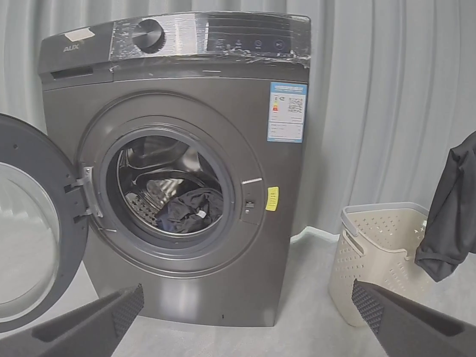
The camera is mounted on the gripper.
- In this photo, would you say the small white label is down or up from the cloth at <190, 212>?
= up
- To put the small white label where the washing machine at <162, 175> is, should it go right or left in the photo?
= left
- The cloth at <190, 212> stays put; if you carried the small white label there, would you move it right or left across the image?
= left
